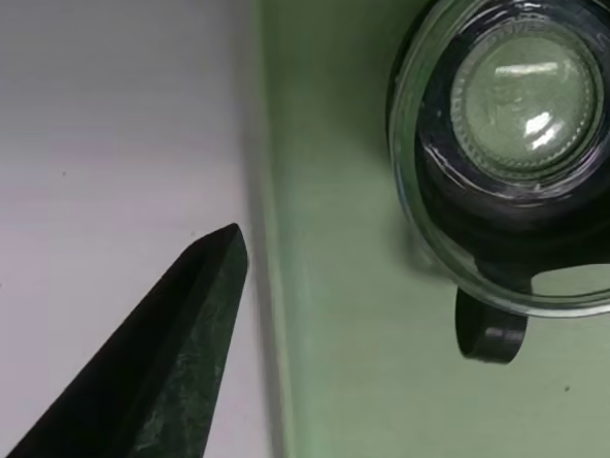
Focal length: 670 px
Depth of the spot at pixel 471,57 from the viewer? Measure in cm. About 16.4cm.
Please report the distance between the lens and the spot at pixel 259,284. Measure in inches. Looks like 7.6in.
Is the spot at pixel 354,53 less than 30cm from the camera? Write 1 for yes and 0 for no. 1
